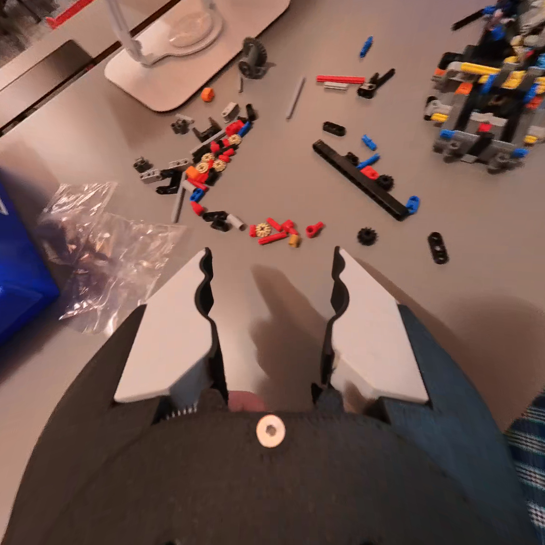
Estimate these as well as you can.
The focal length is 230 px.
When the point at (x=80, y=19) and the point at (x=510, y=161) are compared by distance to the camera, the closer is the point at (x=510, y=161).
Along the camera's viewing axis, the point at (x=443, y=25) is 228 mm out.
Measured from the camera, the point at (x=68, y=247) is 227 mm away.
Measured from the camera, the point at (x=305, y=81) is 240 mm away.
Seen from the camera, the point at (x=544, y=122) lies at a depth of 177 mm.
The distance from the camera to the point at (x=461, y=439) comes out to 51 mm.
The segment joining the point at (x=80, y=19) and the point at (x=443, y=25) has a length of 548 mm.
